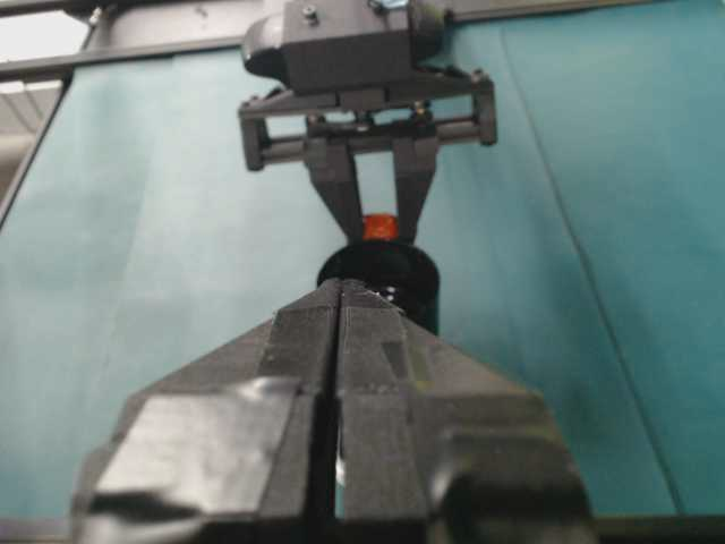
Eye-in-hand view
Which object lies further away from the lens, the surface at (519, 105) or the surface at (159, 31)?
the surface at (159, 31)
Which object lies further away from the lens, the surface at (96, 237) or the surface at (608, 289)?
the surface at (96, 237)
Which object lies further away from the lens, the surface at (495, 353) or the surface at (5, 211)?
the surface at (5, 211)
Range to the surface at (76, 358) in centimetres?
approximately 48.4 cm
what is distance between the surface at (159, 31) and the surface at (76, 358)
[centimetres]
approximately 53.0 cm
